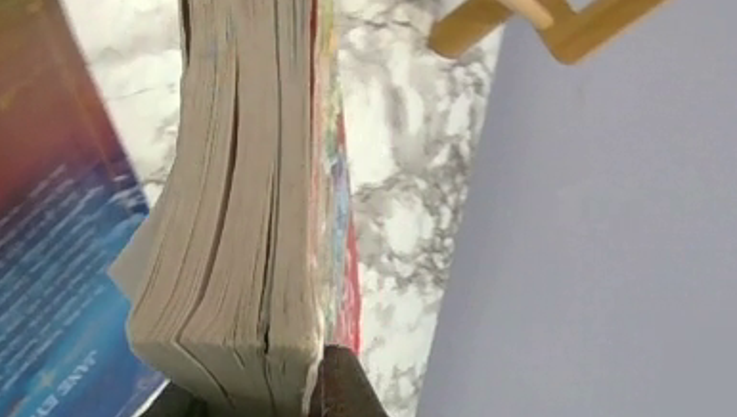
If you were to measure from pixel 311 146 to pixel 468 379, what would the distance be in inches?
30.76

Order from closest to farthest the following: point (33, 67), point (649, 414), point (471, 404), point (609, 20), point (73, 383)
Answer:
1. point (33, 67)
2. point (73, 383)
3. point (609, 20)
4. point (649, 414)
5. point (471, 404)

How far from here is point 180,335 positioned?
0.336 feet

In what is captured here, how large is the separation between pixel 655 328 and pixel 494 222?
0.601 feet

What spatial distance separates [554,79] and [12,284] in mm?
644

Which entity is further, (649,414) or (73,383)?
(649,414)

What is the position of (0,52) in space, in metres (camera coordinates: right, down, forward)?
(-0.117, -0.050, 0.258)

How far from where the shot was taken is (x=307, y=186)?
110 mm

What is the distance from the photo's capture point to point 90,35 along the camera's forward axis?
1.113 ft

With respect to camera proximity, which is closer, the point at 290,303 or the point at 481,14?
the point at 290,303

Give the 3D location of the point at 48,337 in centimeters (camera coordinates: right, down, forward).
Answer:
(-12.5, 5.0, 31.3)

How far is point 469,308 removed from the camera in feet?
2.84

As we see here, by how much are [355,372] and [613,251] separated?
72.3cm

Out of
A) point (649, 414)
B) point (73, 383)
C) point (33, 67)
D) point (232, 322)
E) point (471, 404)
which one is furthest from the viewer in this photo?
point (471, 404)

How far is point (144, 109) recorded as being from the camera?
378mm

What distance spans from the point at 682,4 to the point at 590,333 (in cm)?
31.6

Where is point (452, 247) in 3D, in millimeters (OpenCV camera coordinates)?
(82, 40, 828)

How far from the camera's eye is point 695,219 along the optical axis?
77.9 centimetres

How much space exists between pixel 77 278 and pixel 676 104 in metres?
0.63

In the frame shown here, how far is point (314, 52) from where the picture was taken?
118 millimetres

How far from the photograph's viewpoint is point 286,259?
0.347ft

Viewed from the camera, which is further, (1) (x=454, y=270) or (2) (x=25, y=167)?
(1) (x=454, y=270)

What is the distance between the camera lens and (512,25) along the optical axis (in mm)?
851
